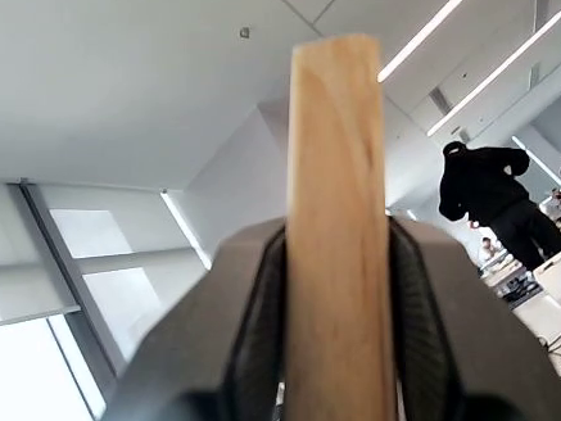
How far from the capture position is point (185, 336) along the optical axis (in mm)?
67

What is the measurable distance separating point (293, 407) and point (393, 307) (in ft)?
0.097

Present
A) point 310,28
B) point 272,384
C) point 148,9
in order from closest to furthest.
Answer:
point 272,384 → point 148,9 → point 310,28

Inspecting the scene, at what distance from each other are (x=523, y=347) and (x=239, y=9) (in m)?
2.493

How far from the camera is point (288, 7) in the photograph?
7.832 ft

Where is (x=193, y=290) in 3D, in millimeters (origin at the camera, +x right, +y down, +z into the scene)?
(-16, 15, 73)

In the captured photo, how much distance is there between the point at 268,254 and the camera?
8.1 cm

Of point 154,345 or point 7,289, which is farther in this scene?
point 7,289

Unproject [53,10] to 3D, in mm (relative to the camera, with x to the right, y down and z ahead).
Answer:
(-976, -867, 1849)

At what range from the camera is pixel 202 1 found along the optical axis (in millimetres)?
2119

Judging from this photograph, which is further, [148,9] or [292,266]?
[148,9]

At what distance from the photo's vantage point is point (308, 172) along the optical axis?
0.087 m

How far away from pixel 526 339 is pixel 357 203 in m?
0.040

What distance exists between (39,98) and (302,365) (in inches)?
97.82

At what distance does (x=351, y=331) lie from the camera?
8.0 centimetres

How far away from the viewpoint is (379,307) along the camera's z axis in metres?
0.080

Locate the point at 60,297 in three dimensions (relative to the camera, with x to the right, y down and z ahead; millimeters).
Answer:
(-1178, 473, 2293)

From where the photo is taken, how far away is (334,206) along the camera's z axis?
0.084m

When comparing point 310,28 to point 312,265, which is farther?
point 310,28

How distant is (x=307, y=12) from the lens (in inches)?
98.04

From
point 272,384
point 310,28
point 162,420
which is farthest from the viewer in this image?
point 310,28

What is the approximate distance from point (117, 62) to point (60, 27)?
0.305m

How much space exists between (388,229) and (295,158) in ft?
0.087
